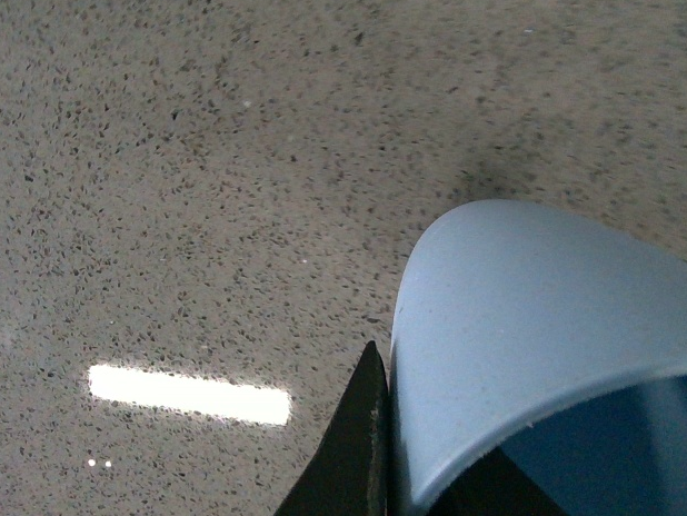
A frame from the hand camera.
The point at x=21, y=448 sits 8.7 inches from the camera.
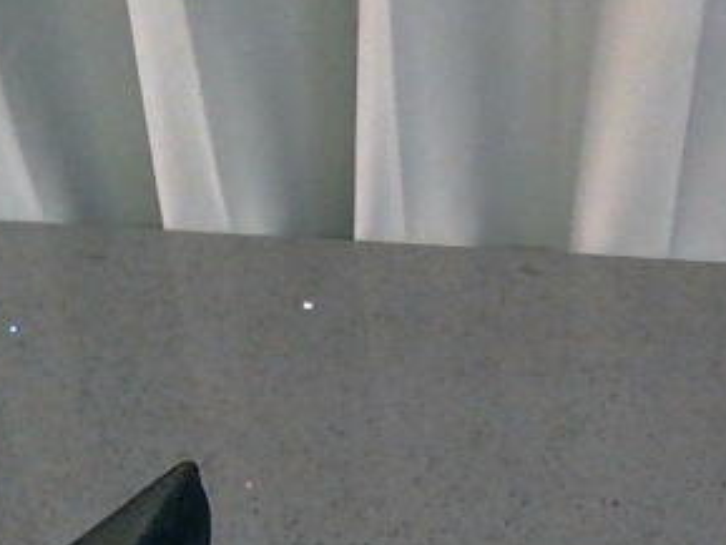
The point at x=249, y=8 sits 24.9 inches from the camera.
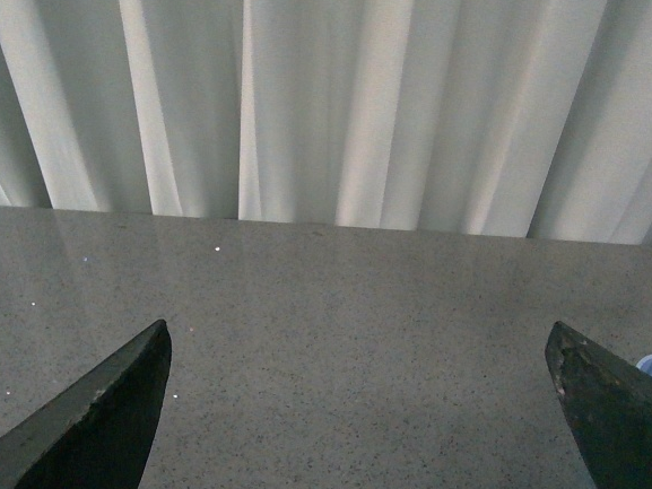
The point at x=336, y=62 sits 23.1 inches from the camera.
